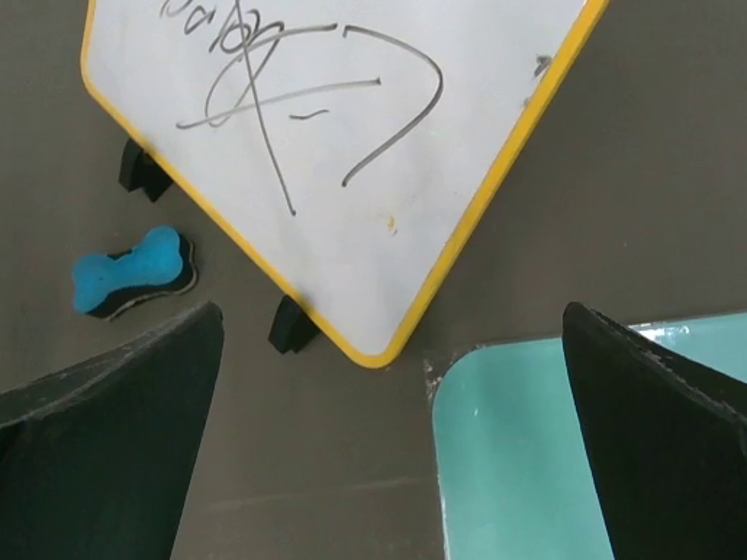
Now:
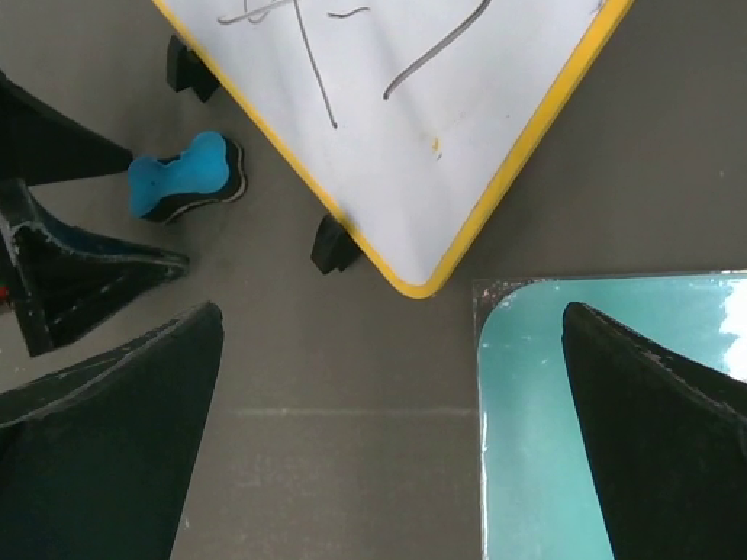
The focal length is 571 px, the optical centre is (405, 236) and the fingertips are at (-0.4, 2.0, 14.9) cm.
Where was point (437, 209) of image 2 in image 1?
[392, 280]
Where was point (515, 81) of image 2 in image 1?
[460, 165]
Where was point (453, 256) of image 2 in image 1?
[409, 323]
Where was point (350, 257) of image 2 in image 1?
[306, 337]
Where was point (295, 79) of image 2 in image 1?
[254, 173]
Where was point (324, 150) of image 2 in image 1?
[281, 235]
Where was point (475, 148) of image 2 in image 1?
[427, 223]
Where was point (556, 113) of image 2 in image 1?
[496, 187]
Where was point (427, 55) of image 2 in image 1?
[381, 148]
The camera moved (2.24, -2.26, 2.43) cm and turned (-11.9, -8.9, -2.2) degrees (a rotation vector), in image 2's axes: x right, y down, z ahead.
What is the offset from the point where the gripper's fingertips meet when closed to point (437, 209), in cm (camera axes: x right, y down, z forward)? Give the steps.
Match in image 1: (392, 280)
Lens distortion: small
Without the rotation = (392, 280) rotated by (11.9, 8.9, 2.2) degrees = (482, 162)
Parallax in y = 162 - 209 = -47 px
Pixels from centre = 162 - 236 = -74 px
Depth = (focal length * move down - pixels from centre * move ahead) / parallax = (571 * (-2.26) - (-74) * 2.43) / (-47) = (-1290.46 - (-179.82)) / (-47) = -1110.64 / (-47) = 23.6 cm
Right of the camera = (x - centre x) * depth / focal length = (437 - 405) * 23.6 / 571 = 1.3 cm
Down from the camera = (y - centre y) * depth / focal length = (209 - 236) * 23.6 / 571 = -1.1 cm
Offset = (right, down, depth) - fingertips = (1.3, -1.1, 23.6) - (-0.4, 2.0, 14.9) = (1.7, -3.1, 8.7) cm
Is that point where the fingertips would close? no
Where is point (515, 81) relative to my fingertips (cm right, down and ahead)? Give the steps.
Match in image 1: (460, 165)
Lens distortion: small
Without the rotation = (460, 165) rotated by (11.9, 8.9, 2.2) degrees = (562, 40)
Parallax in x = 562 - 515 = 47 px
Pixels from centre = 562 - 405 = 157 px
Depth = (focal length * move right - pixels from centre * move ahead) / parallax = (571 * 2.24 - 157 * 2.43) / 47 = (1279.04 - 381.51) / 47 = 897.53 / 47 = 19.1 cm
Right of the camera = (x - centre x) * depth / focal length = (515 - 405) * 19.1 / 571 = 3.7 cm
Down from the camera = (y - centre y) * depth / focal length = (81 - 236) * 19.1 / 571 = -5.2 cm
Offset = (right, down, depth) - fingertips = (3.7, -5.2, 19.1) - (-0.4, 2.0, 14.9) = (4.1, -7.2, 4.2) cm
Is that point where the fingertips would close? no
